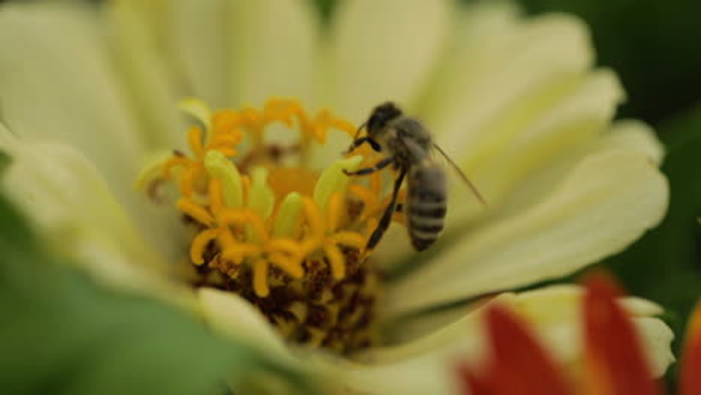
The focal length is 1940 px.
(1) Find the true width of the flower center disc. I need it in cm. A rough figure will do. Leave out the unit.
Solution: 2
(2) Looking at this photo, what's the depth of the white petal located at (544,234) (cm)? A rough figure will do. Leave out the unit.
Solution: 16
